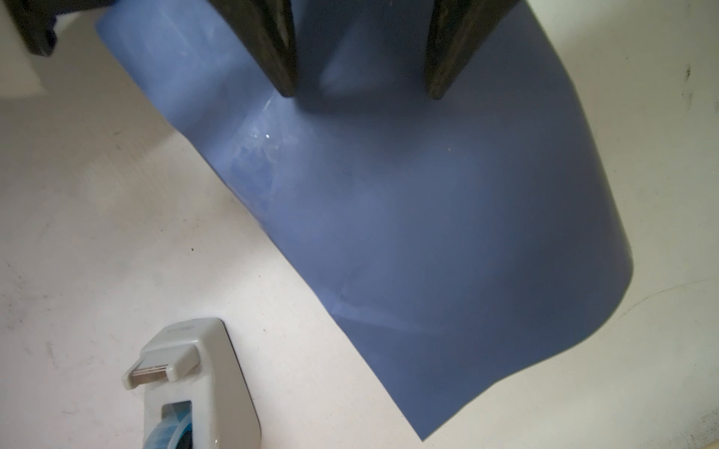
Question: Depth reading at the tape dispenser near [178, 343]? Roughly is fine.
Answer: 0.17 m

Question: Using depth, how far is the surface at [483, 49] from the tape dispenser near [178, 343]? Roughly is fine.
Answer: 0.24 m

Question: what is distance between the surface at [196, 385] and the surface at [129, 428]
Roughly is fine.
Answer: 0.12 m

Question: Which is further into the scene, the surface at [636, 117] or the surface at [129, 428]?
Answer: the surface at [129, 428]

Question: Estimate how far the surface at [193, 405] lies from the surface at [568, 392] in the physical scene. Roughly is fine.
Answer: 0.29 m

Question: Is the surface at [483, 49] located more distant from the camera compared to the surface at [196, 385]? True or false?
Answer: false

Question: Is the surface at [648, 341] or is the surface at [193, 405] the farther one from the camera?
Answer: the surface at [648, 341]

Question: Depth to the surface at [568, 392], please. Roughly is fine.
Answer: 0.21 m

